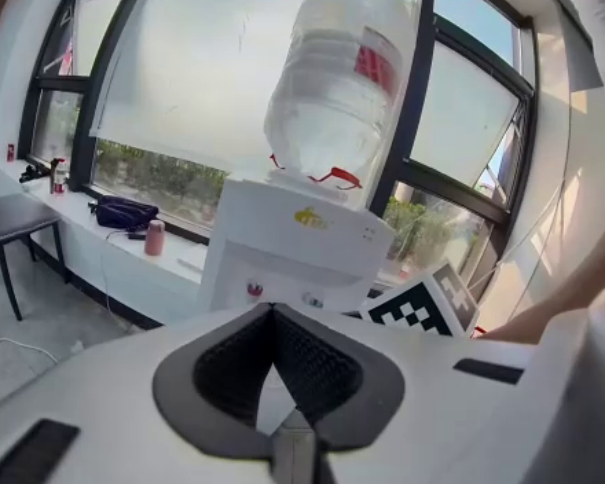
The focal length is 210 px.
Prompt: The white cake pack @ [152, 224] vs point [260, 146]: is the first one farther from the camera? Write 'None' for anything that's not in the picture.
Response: None

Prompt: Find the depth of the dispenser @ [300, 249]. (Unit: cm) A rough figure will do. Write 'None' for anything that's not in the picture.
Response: 33

